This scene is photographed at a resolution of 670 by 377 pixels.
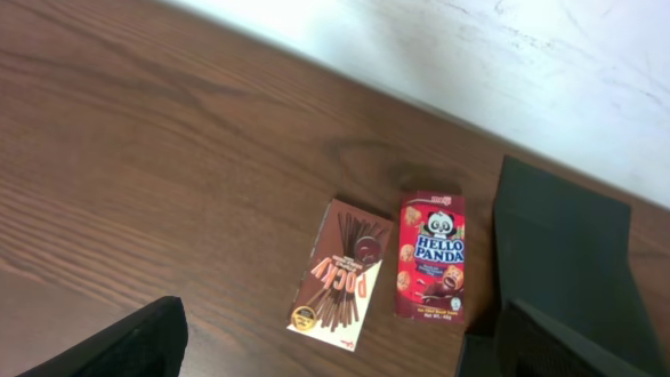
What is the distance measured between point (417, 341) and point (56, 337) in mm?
380

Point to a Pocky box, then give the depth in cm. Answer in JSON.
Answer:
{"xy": [340, 274], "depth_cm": 40.6}

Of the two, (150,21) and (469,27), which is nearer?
(469,27)

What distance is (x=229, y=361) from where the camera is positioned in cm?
39.2

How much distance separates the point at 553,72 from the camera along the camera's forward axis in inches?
15.80

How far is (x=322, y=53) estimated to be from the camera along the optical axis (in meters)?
0.491

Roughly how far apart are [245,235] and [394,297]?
18.7cm

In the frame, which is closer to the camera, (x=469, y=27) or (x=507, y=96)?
(x=469, y=27)

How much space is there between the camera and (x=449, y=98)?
489mm

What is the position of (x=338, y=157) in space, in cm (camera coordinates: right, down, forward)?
(0.4, -4.0, 46.9)

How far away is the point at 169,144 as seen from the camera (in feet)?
1.440

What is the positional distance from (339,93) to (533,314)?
17.32 inches

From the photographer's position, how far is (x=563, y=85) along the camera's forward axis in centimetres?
41.0

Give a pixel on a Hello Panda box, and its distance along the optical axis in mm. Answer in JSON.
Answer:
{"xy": [432, 258], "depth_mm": 411}

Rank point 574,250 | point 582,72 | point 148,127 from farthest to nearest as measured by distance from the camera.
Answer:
point 574,250
point 148,127
point 582,72

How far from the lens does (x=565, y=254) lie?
46.5 centimetres

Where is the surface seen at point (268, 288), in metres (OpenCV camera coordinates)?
(-0.074, 0.112, 0.416)

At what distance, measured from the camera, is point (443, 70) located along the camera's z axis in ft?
1.480

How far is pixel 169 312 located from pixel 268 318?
0.341 meters
